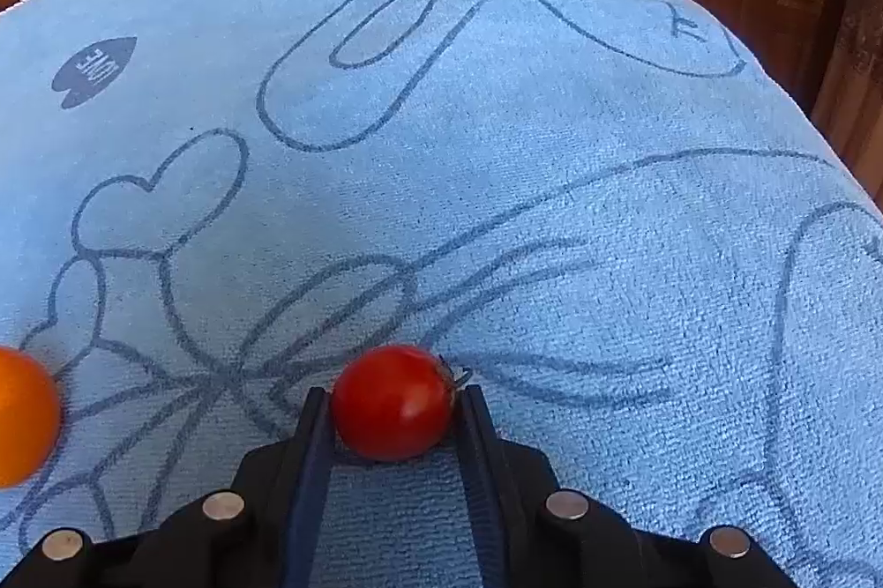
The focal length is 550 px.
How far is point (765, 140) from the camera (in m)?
0.177
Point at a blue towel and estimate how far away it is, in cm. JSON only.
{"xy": [201, 174], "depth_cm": 19.7}
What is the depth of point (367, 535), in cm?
11.2
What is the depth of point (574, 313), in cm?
14.2
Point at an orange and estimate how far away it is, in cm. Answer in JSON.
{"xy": [0, 400], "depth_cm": 11.2}
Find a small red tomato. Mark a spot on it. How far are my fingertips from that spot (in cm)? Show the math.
Where the fingertips would meet: pixel (399, 413), depth ≈ 12.9 cm
Small red tomato: pixel (392, 400), depth ≈ 10.9 cm
Forward = object depth - fingertip depth = 10.9 - 12.9 = -2.0 cm
Right of the fingertips ≈ -0.2 cm
Down from the fingertips ≈ -0.9 cm
Straight-line distance = sqrt(forward^2 + right^2 + down^2) = sqrt((-2.0)^2 + (-0.2)^2 + (-0.9)^2) = 2.2 cm
